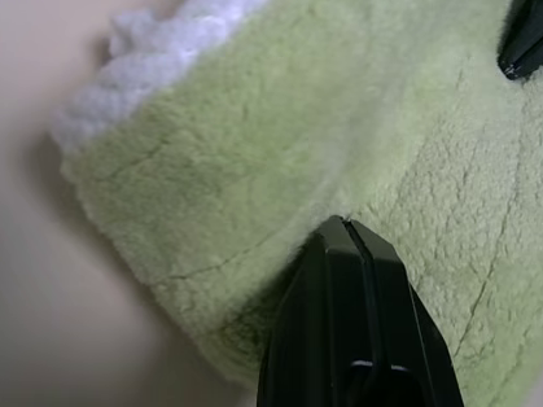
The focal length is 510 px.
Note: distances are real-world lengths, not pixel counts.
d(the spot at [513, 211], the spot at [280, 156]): 75 millimeters
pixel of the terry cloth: [386, 100]
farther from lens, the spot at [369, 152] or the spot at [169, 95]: The spot at [369, 152]
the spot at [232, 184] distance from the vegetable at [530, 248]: Not found
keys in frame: False
